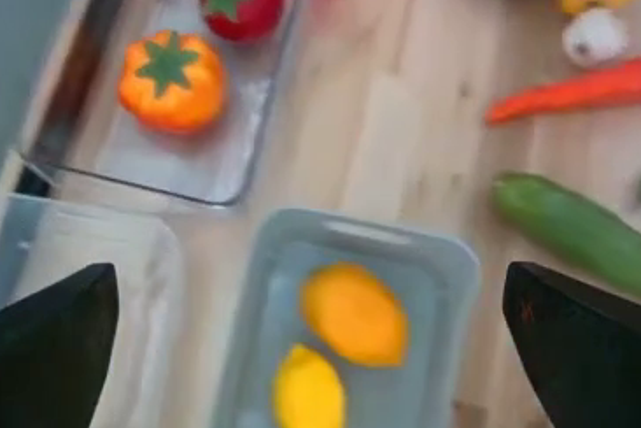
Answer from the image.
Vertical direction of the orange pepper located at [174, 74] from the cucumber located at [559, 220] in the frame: up
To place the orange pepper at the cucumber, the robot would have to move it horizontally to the right in the image.
